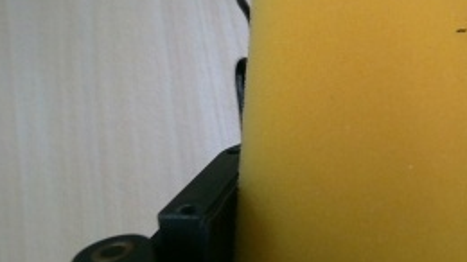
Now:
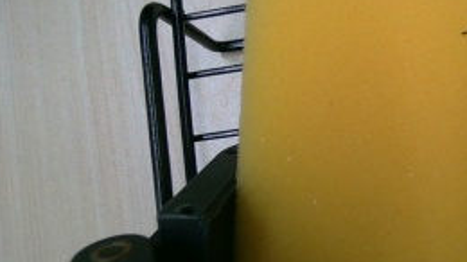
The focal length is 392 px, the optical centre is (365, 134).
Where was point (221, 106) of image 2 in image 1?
hidden
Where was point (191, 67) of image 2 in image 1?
hidden
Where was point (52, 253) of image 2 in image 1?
out of view
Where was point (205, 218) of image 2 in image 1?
on the gripper
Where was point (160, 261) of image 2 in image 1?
on the gripper
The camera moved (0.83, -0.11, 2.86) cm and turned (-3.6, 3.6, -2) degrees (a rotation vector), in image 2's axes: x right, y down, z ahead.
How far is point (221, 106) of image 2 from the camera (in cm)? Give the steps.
Same point in image 1: hidden, so can't triangulate
Depth by eye ≈ 14.5 cm
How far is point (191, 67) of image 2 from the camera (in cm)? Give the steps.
Same point in image 1: hidden, so can't triangulate
Depth by eye ≈ 14.7 cm
